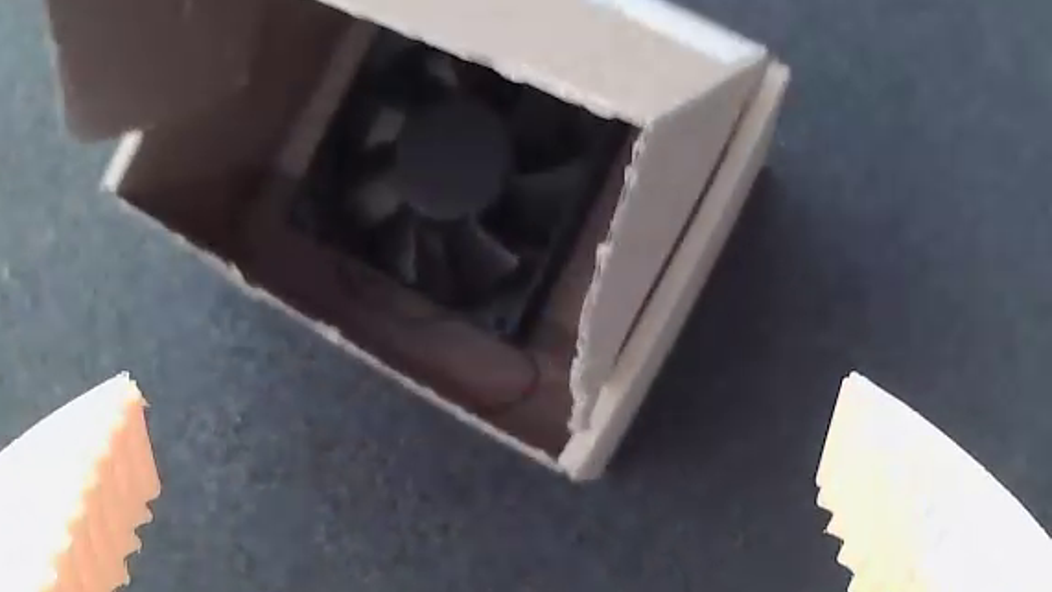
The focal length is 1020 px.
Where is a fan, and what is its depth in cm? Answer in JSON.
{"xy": [455, 177], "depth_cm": 33.7}
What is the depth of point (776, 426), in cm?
33.9
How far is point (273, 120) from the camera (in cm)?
37.9
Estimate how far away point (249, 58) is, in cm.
34.5
